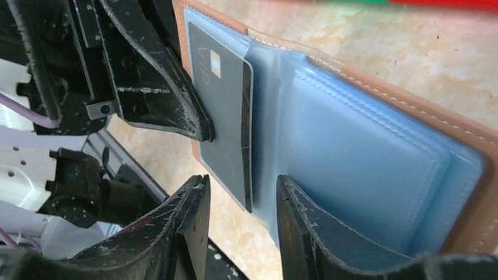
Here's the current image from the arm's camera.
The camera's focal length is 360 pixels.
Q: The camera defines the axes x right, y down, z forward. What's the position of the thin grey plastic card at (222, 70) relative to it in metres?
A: [-0.012, -0.026, 0.151]
